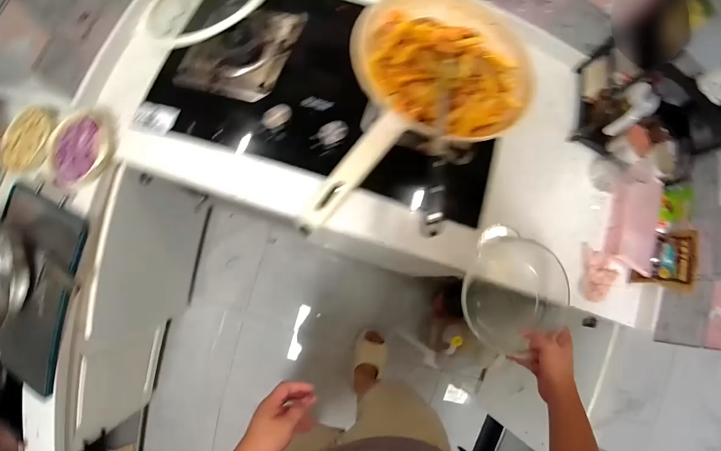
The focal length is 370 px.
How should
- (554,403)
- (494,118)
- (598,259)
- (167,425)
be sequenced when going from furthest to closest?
1. (167,425)
2. (598,259)
3. (494,118)
4. (554,403)

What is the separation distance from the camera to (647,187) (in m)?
0.669

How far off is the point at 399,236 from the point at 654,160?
2.113ft

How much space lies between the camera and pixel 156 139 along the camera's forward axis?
0.646m

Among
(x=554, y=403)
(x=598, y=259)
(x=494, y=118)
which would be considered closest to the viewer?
(x=554, y=403)

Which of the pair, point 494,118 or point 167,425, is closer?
point 494,118

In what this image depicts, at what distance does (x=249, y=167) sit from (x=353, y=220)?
0.208m

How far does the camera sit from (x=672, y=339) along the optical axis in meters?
0.571

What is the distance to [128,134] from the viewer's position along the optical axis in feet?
2.118

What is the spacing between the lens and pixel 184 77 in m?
0.627

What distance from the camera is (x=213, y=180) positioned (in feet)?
2.151

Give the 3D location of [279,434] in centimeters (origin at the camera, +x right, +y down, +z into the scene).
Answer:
(-10.7, 26.8, 41.8)

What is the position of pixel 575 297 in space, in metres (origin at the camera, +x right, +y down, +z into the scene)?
(0.452, 0.146, 0.679)

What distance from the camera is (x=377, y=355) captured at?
4.236ft

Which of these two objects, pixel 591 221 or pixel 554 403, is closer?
pixel 554 403

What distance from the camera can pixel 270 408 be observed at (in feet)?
1.490

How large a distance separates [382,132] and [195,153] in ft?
1.205

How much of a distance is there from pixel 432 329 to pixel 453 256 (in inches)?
28.93

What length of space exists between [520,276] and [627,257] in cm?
29.4

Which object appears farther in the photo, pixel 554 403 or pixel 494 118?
pixel 494 118

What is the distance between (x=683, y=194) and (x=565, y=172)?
371 millimetres

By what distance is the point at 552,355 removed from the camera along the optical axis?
1.533 feet

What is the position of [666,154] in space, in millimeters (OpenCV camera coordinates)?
(748, -190, 675)
